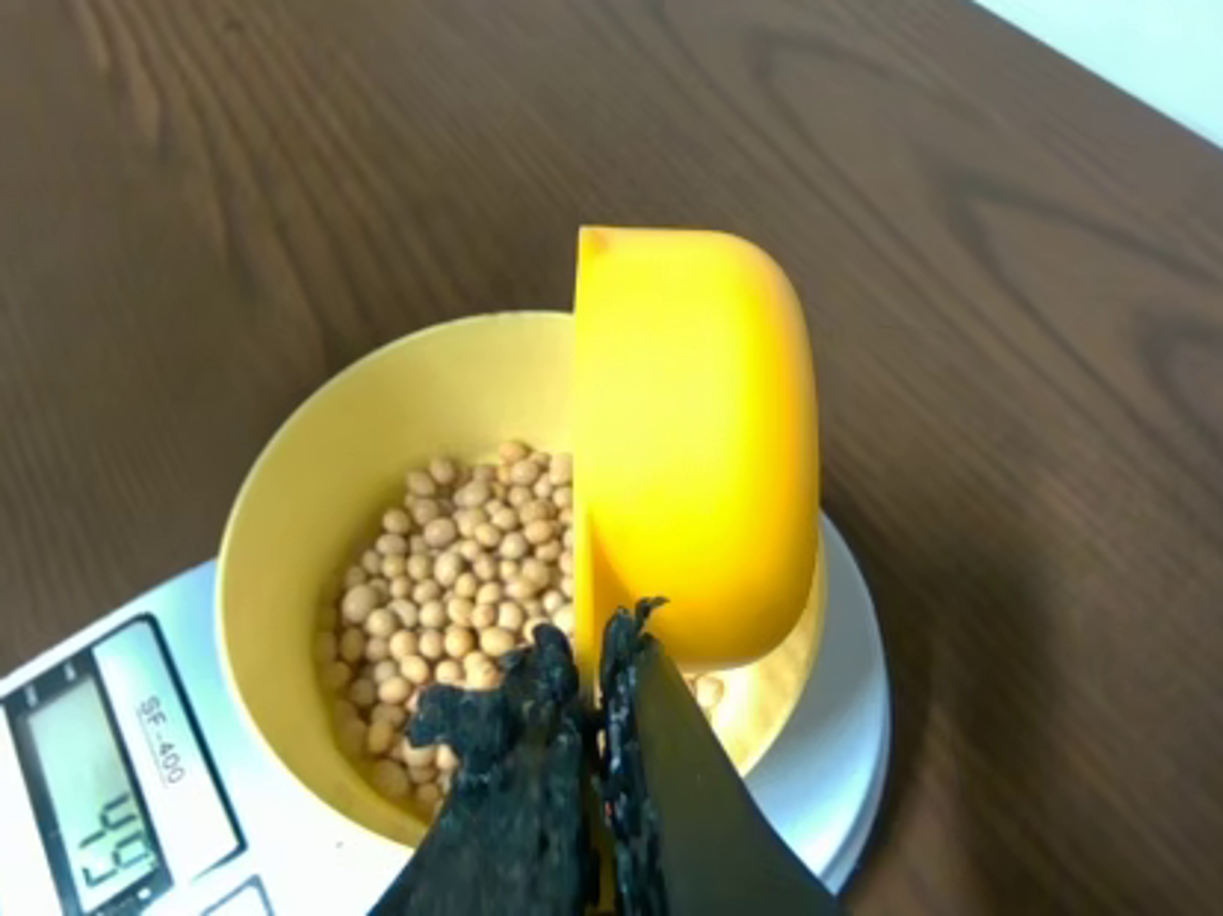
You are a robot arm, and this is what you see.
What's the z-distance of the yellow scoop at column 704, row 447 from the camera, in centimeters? Approx. 11.0 cm.
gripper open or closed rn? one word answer Closed
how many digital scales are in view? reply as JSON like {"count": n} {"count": 1}
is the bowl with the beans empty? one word No
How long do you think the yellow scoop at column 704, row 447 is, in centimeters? Approx. 5.6 cm.
